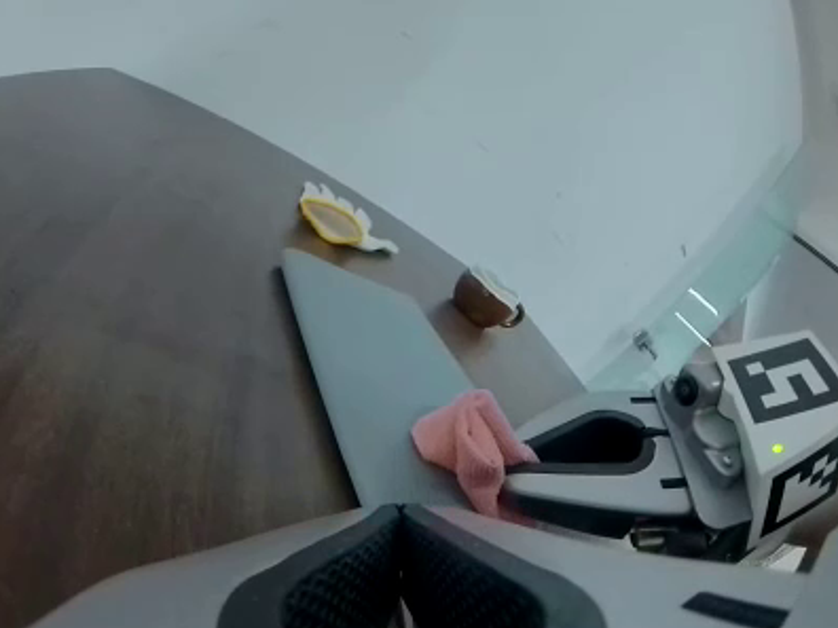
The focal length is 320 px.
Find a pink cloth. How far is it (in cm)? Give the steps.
Pixel: (468, 440)
Opposite edges: (455, 471), (507, 418)
Size in the image = √((507 − 455)² + (471 − 418)²) = 74 px
Physical size ≈ 3.8 cm
Distance from the camera = focal length × physical size / size in the image = 320 × 3.8 / 74 = 16.4 cm
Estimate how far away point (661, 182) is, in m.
0.877
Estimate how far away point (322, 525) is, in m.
0.094
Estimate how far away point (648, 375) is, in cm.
154.8
